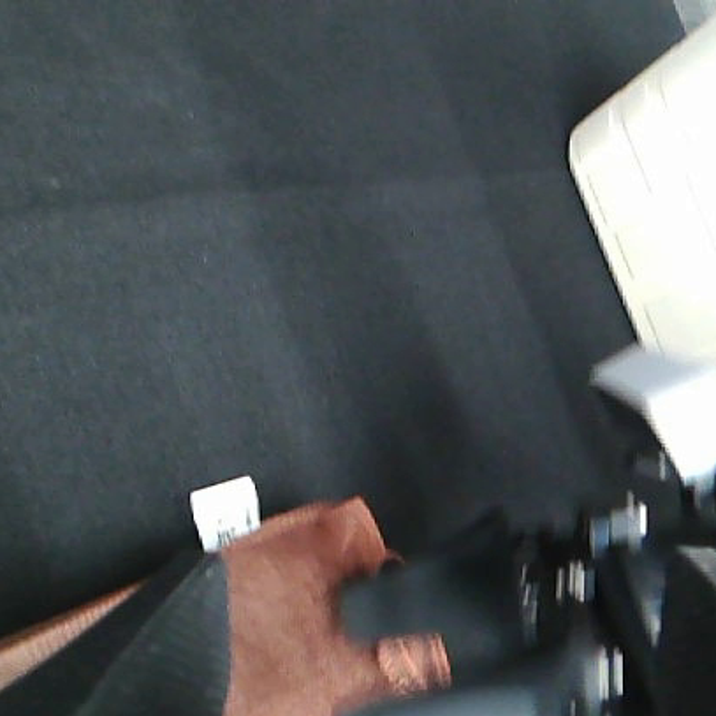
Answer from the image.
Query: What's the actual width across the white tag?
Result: 2.7cm
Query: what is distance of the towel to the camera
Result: 33.3cm
